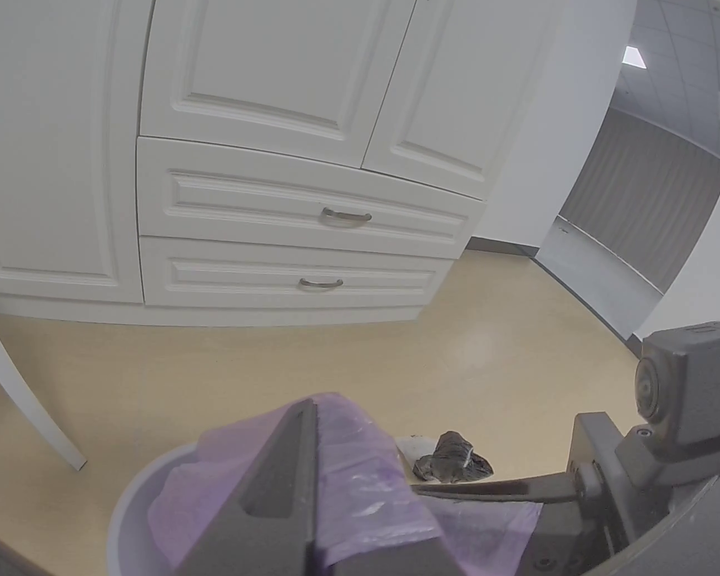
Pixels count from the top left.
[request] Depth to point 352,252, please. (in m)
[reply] Approx. 0.659 m.
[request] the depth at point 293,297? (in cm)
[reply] Approx. 68.3 cm.
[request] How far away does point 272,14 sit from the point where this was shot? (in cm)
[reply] Approx. 29.5 cm.
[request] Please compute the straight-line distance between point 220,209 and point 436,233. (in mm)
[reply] Approx. 512 mm.
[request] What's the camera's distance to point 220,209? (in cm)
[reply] Approx. 46.4 cm.
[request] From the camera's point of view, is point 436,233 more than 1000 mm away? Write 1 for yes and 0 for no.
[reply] 0
